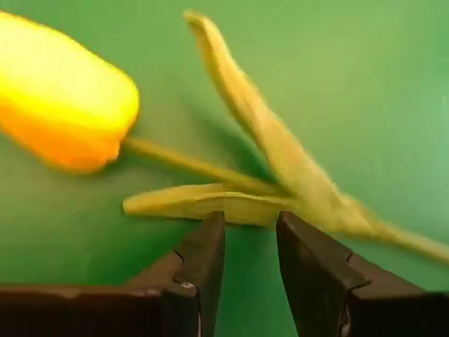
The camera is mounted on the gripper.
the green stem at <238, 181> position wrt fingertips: left 0.000m, up 0.013m, forward 0.009m
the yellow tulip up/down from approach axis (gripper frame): up 0.047m
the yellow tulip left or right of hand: left
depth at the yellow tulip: 0.072m
